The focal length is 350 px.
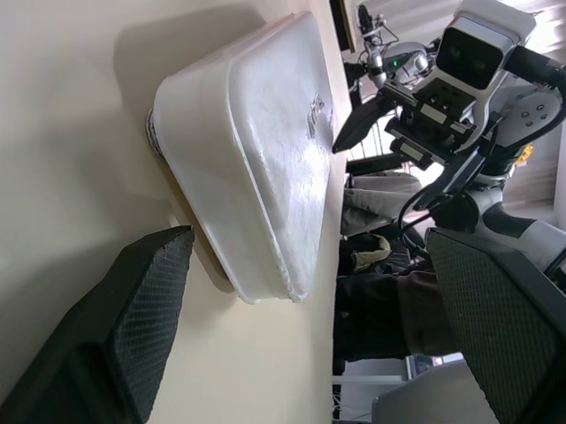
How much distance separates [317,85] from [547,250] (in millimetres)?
309

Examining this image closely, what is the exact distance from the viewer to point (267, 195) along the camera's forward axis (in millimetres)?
94

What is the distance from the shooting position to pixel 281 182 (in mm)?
103

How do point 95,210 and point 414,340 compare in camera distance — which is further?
point 414,340

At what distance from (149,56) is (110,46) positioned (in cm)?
1.5

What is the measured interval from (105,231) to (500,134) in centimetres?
29.5

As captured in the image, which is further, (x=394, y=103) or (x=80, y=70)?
(x=394, y=103)

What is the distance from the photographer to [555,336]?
5.5 centimetres

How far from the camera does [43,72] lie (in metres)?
0.074

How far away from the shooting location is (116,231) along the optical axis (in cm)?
8.8

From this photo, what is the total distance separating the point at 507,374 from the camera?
0.216 ft

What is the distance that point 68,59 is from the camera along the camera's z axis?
0.263 feet

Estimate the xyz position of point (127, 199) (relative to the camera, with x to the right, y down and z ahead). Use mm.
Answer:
(-41, -4, 91)

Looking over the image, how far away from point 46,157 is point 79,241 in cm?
2.0

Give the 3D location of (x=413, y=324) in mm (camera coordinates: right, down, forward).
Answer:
(352, 302, 932)

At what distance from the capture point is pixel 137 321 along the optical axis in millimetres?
64

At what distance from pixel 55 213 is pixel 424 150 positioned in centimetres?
23.4

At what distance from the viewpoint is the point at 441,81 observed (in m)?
0.226

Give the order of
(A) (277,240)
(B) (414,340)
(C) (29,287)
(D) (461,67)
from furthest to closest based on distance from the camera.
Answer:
1. (B) (414,340)
2. (D) (461,67)
3. (A) (277,240)
4. (C) (29,287)

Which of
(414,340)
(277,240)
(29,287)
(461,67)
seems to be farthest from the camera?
(414,340)

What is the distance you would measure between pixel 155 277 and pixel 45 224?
2.6cm

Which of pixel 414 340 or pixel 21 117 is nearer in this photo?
pixel 21 117

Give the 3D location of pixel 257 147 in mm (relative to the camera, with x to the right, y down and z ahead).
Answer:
(-6, -16, 88)
